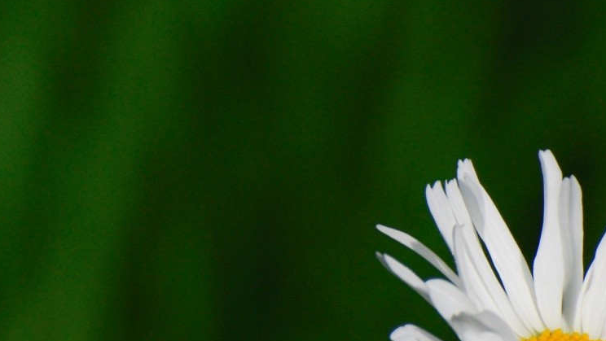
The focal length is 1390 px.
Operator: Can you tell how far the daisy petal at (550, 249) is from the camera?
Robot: 13.8 cm.
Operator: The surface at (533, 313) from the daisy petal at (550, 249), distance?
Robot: 0.8 cm.
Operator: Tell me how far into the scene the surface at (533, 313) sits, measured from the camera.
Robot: 14.2 cm.
